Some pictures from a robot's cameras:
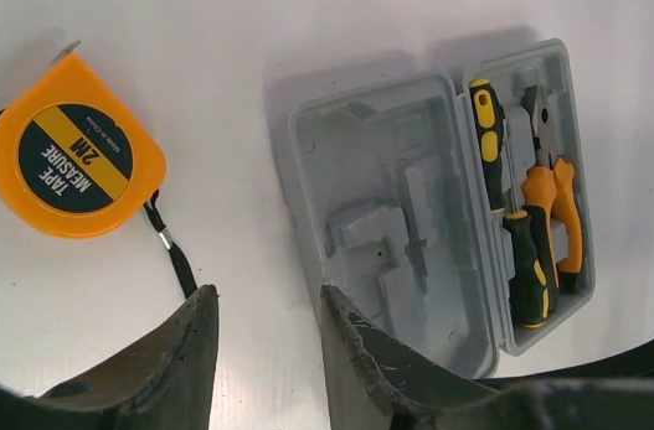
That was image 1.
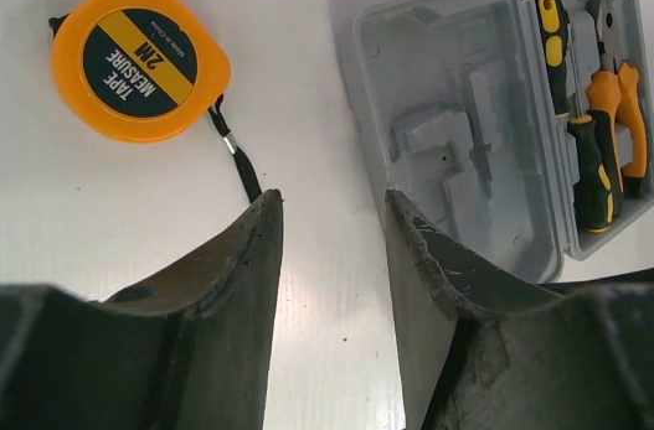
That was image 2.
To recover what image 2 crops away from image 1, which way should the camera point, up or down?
Up
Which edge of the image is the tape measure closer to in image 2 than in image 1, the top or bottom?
Top
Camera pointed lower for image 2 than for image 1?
Yes
